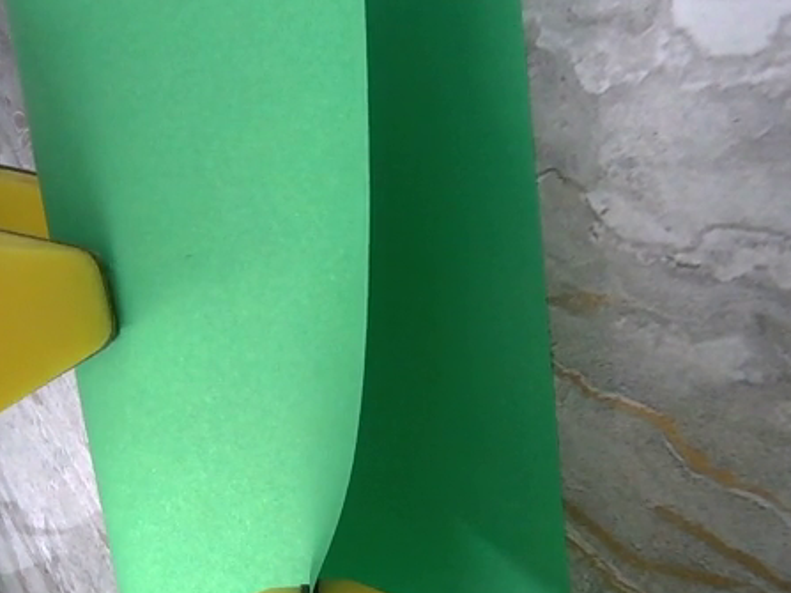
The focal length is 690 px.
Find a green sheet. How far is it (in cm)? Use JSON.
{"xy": [220, 84], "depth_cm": 8.8}
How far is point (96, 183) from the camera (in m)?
0.11
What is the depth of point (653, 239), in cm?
7.7
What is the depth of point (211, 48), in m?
0.09
